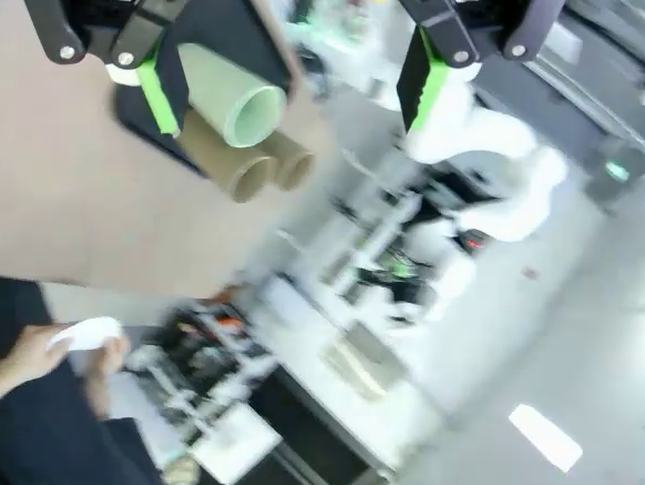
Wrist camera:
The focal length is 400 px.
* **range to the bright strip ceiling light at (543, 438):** 222 centimeters
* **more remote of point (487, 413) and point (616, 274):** point (487, 413)
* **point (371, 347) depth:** 422 centimeters
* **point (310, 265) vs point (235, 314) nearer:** point (235, 314)
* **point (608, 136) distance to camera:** 321 centimeters
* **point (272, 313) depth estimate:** 453 centimeters
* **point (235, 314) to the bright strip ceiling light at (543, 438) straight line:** 289 centimeters
